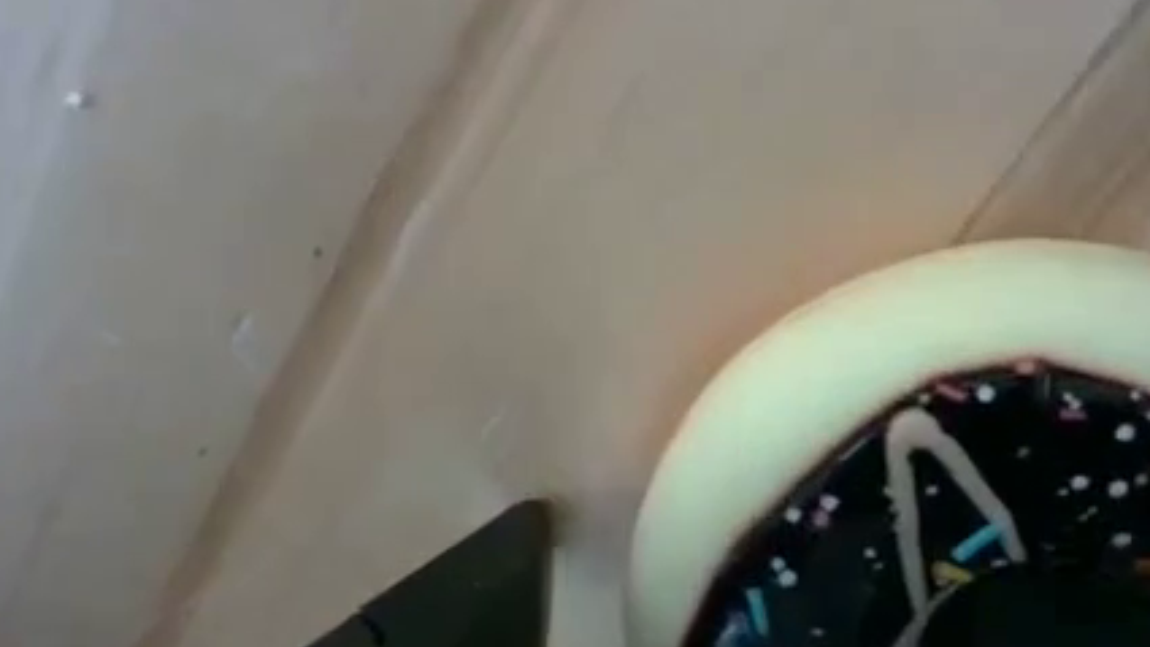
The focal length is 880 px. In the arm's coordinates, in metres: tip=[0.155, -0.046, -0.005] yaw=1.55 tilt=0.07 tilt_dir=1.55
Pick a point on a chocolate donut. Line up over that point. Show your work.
Chocolate donut: pixel (1021, 534)
Going straight down, the gripper lands at: (743, 548)
Error right in the image ≈ 0.023 m
Error up in the image ≈ 0.014 m
Image right, in the arm's axes = (cos(yaw), sin(yaw)) = (cos(1.55), sin(1.55)) = (0.021, 1.000)
Image up, in the arm's axes = (-sin(yaw), cos(yaw)) = (-1.000, 0.021)
Move = error right × image right + error up × image up = 0.023 × (0.021, 1.000) + 0.014 × (-1.000, 0.021) = (-0.014, 0.023) m
New position = tip + move = (0.155, -0.046) + (-0.014, 0.023) = (0.141, -0.023) m
Distance to move = √((-0.014)² + 0.023²) = 0.027 m
Lined up before the move (within 0.02 m)? 0.027 ≥ 0.02, so no
